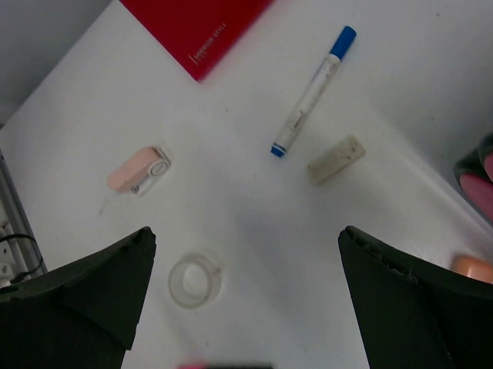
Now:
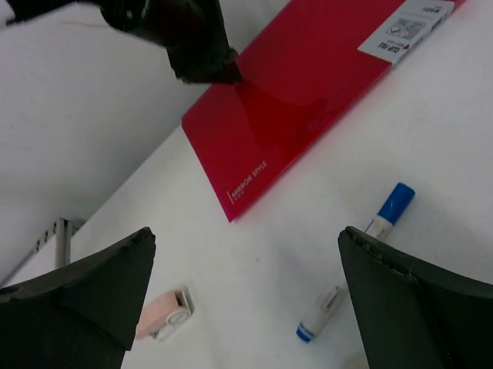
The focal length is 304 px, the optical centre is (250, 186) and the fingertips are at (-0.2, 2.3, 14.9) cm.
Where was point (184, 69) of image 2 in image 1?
out of view
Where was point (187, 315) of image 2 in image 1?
[166, 166]
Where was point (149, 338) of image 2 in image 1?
[130, 193]
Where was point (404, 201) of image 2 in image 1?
[349, 40]
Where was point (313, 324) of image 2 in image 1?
[284, 141]
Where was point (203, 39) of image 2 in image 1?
out of view
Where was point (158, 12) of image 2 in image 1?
out of view
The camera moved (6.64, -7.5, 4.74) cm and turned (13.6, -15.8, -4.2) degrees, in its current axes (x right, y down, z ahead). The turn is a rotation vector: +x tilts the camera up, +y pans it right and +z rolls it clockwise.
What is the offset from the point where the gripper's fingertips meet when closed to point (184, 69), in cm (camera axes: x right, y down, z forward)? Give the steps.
Match in image 1: out of view, so can't triangulate
Estimated depth ≈ 35.1 cm
Right of the camera = (x - centre x) · depth / focal length = (184 - 250) · 35.1 / 304 = -7.6 cm
Down from the camera = (y - centre y) · depth / focal length = (69 - 186) · 35.1 / 304 = -13.5 cm
From the fingertips = (right, down, depth) - fingertips = (-7.6, -13.5, 35.1) - (-0.2, 2.3, 14.9) = (-7.4, -15.8, 20.2) cm
Would closing now pinch that exact spot? no
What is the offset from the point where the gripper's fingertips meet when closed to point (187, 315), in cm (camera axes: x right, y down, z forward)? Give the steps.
Match in image 1: (166, 166)
Lens distortion: small
Without the rotation = (166, 166) rotated by (-13.6, 15.8, 4.2) degrees = (251, 236)
Parallax in y = 236 - 315 = -79 px
Pixels from centre = 236 - 186 = 50 px
Depth = (focal length · move down - pixels from centre · move ahead) / parallax = (304 · (-7.5) - 50 · 4.74) / (-79) = (-2280 - 237) / (-79) = -2517 / (-79) = 31.9 cm
Right of the camera ≈ -6.6 cm
Down from the camera ≈ 13.7 cm
From the fingertips = (right, down, depth) - fingertips = (-6.6, 13.7, 31.9) - (-0.2, 2.3, 14.9) = (-6.4, 11.4, 17.0) cm
Would closing now pinch that exact spot? no
